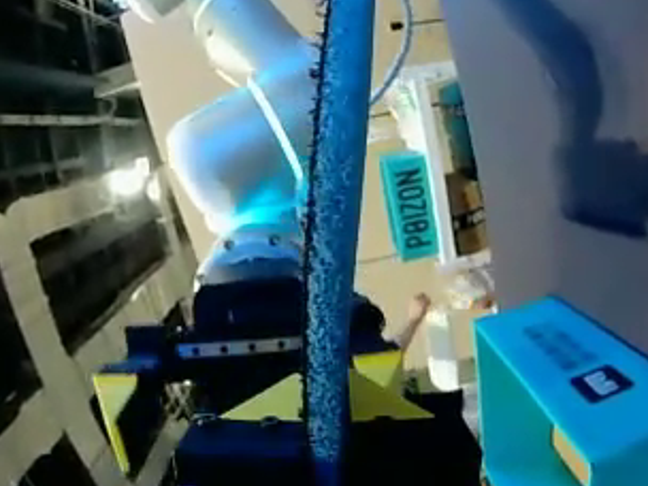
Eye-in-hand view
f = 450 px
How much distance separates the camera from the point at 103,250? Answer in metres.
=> 5.89 metres
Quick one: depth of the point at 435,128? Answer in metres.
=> 1.76 metres
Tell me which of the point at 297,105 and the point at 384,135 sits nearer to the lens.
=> The point at 297,105
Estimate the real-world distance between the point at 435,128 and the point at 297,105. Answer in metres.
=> 1.51 metres
